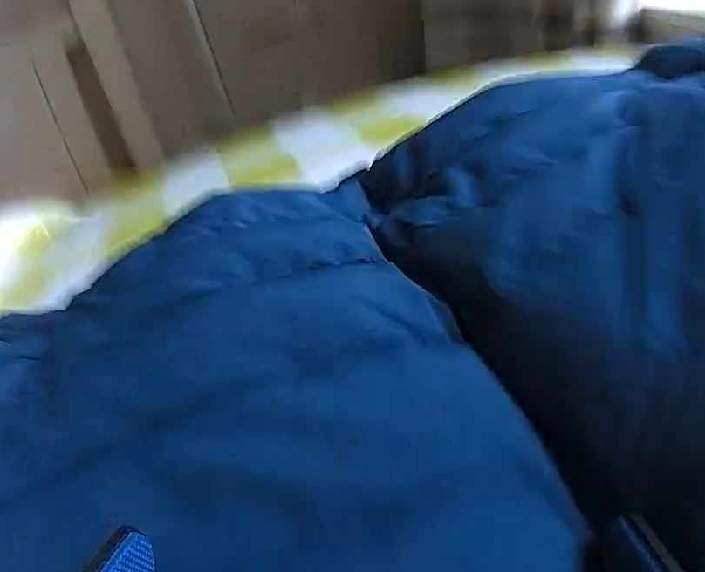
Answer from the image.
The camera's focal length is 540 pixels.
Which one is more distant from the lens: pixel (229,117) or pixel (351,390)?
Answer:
pixel (229,117)
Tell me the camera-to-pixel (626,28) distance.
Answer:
61.5 cm
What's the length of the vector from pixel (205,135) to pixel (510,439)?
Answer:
120.0 cm
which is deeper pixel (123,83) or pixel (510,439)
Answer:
pixel (123,83)
